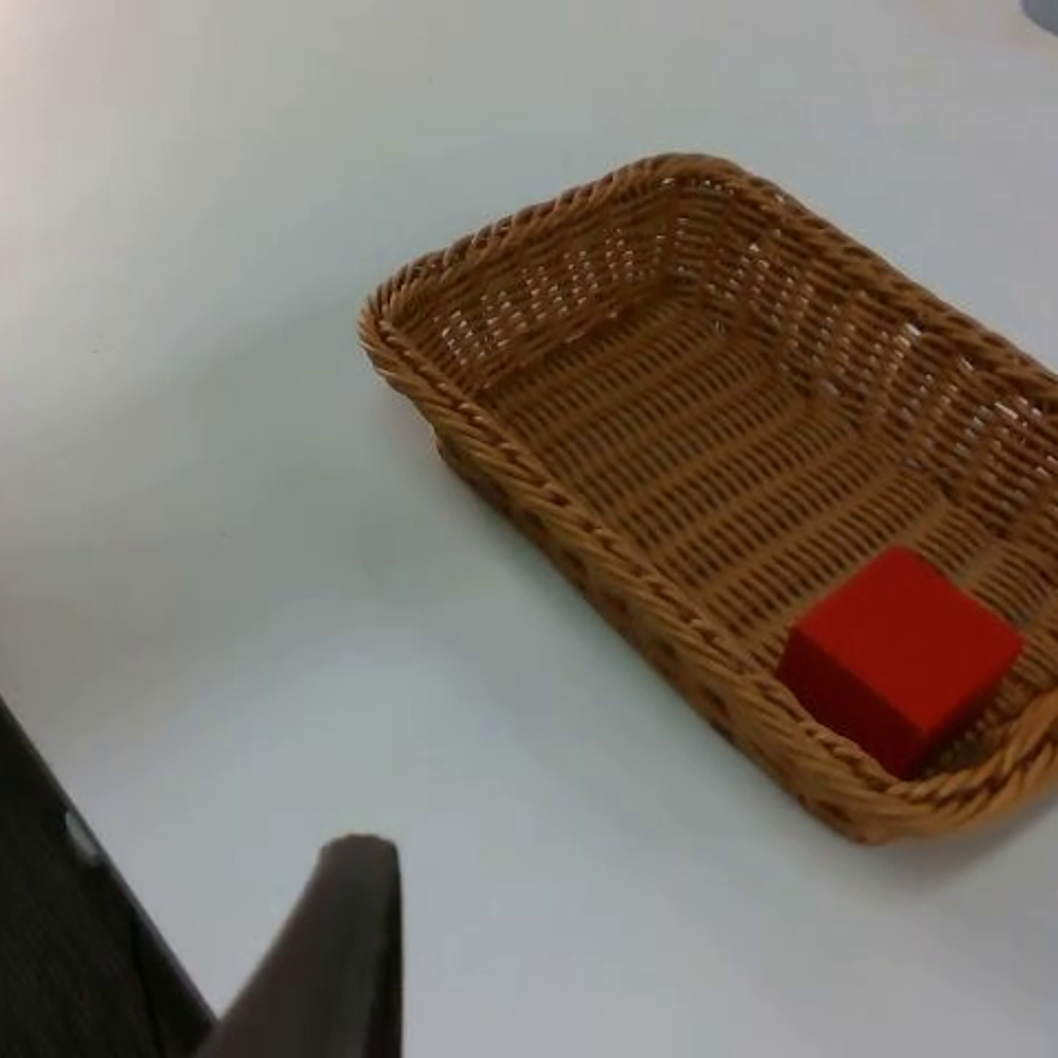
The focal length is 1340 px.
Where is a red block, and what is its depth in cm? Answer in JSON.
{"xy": [898, 660], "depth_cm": 39.4}
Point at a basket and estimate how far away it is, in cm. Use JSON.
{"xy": [697, 391], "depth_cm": 54.9}
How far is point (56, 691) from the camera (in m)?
0.476
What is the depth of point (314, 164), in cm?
69.7
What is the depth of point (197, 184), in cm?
68.8
